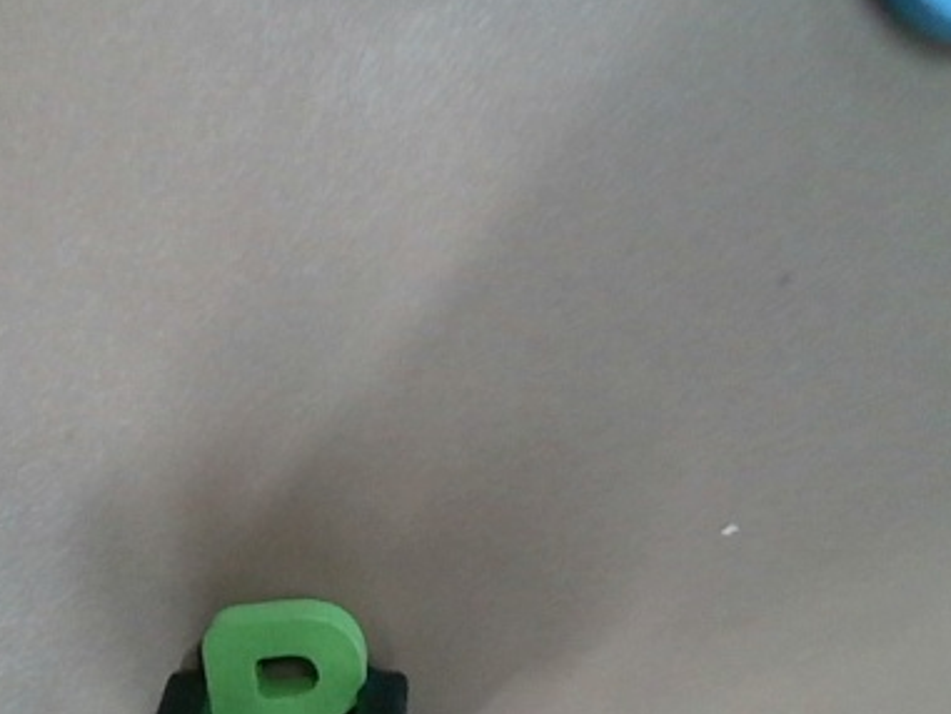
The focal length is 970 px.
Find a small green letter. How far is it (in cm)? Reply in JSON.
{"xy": [283, 662], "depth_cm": 15.3}
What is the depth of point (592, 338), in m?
0.152
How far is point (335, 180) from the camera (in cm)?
14.9
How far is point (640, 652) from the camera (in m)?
0.159
